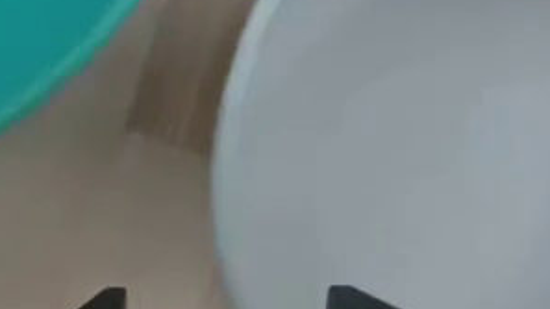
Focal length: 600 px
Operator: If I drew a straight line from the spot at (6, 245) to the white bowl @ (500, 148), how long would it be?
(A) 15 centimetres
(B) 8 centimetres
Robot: A
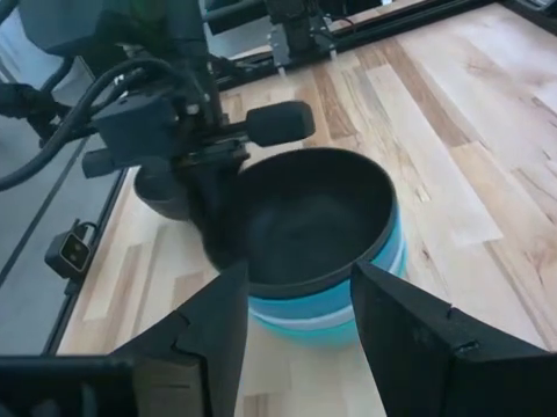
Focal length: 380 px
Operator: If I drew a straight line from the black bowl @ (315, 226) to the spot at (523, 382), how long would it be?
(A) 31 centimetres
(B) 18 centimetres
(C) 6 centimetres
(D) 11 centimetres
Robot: A
